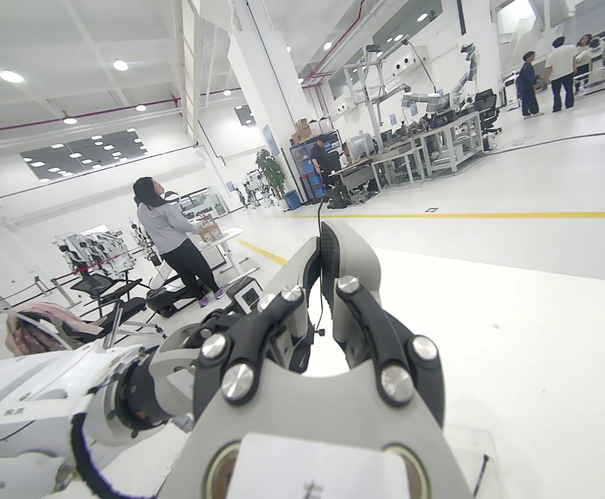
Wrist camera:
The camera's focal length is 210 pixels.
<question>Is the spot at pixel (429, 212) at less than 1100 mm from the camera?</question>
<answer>No.</answer>
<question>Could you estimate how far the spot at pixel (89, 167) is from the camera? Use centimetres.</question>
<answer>Estimated at 553.9 cm.</answer>
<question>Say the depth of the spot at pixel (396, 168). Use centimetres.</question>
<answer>Roughly 433.7 cm from the viewpoint.</answer>
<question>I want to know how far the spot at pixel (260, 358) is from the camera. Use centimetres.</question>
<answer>That's 7.2 cm.</answer>
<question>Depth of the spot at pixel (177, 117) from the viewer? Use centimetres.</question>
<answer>I'd estimate 643.7 cm.</answer>
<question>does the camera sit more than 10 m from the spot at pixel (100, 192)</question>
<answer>No.</answer>
